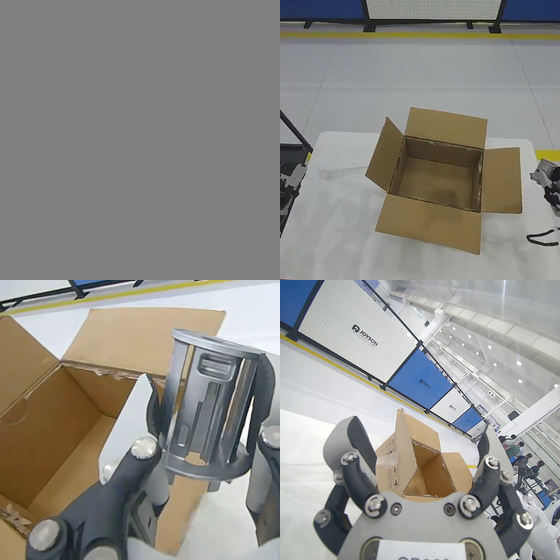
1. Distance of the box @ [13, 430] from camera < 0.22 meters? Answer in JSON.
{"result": false}
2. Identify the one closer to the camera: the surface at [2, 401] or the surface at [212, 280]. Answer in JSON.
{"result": "surface at [2, 401]"}
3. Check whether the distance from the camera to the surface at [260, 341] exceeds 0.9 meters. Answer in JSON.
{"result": true}
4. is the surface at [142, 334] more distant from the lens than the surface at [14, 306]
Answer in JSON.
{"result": false}
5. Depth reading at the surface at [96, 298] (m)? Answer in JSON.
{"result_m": 2.895}
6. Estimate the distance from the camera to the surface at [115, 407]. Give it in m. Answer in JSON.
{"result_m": 0.572}
